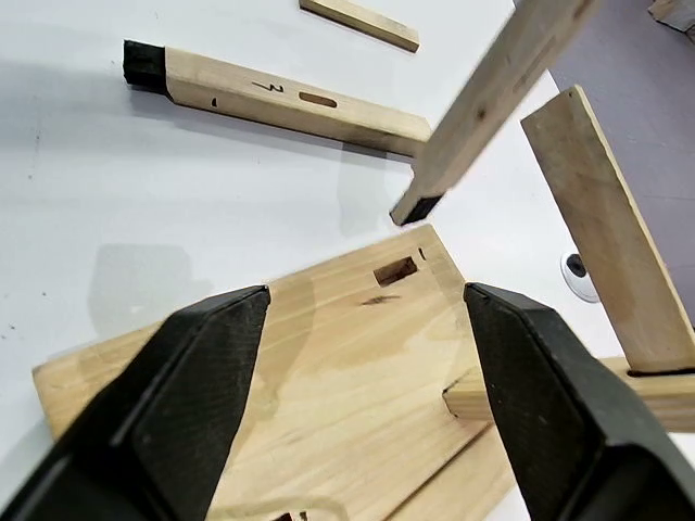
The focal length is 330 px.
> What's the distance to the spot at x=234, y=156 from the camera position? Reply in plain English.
0.244 meters, roughly.
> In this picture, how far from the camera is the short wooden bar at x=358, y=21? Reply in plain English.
Somewhere near 0.349 meters.
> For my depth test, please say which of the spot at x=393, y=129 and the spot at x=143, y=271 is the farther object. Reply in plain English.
The spot at x=393, y=129 is further.
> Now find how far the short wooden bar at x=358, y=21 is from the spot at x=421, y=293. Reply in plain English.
About 0.310 meters apart.
